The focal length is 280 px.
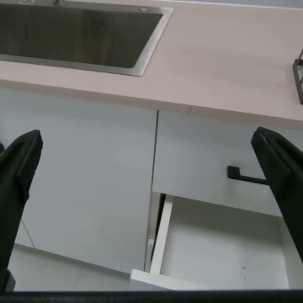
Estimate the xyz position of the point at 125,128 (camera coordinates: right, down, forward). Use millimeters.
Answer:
(-48, -42, 499)

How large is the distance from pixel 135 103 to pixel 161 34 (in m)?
0.30

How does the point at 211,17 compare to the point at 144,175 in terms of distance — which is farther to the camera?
the point at 211,17

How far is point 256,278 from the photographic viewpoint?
65.8 cm

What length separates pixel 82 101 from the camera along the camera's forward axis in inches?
18.72

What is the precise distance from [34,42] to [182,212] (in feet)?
2.38

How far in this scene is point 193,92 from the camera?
0.46 metres

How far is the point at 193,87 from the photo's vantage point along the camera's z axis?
469mm

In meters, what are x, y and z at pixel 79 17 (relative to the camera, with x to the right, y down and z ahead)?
(-0.220, -0.409, 0.821)

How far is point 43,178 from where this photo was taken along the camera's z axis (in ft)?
2.12

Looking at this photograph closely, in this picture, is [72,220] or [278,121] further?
[72,220]

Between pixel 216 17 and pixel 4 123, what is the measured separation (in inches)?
24.38

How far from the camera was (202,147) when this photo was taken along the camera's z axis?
1.633ft

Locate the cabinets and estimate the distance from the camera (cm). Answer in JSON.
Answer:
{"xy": [72, 176], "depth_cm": 62.0}

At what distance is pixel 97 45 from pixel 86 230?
57.0 centimetres

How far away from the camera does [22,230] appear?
85.1 cm

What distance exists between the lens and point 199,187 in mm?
567

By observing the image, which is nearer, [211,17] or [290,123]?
[290,123]
